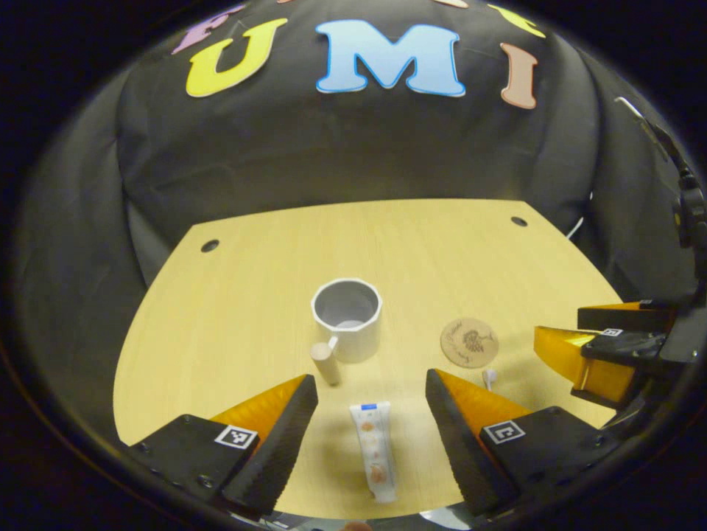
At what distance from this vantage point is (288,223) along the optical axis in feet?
1.954

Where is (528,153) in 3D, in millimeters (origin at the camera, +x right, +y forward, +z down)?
(572, 525, -431)

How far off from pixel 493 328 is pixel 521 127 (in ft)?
2.286

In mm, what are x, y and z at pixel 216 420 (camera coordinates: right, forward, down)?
(-69, 75, 86)

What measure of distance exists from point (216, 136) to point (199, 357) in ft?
1.998

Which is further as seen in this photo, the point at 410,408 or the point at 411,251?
the point at 411,251

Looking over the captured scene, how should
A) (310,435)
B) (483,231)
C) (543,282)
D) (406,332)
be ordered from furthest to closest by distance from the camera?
(483,231) → (543,282) → (406,332) → (310,435)

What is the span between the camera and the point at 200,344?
0.317 meters

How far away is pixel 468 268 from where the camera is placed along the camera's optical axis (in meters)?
0.430

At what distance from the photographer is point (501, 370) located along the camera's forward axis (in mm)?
258

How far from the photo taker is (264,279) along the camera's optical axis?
17.06 inches

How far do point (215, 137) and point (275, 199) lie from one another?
0.956ft

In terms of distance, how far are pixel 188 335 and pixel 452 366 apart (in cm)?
44.1

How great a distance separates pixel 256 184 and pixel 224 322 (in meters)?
0.448

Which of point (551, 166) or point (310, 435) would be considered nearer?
point (310, 435)

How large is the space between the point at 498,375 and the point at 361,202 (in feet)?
1.954

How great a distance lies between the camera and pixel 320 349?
0.208 metres

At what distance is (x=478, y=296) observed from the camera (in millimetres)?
373

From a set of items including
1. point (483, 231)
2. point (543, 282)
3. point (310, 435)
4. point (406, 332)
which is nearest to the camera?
point (310, 435)

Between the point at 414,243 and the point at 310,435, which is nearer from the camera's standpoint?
the point at 310,435

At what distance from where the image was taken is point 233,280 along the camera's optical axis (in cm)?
43.4

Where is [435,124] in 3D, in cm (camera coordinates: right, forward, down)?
(21.3, 49.2, -43.3)

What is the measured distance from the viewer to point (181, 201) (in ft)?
1.932
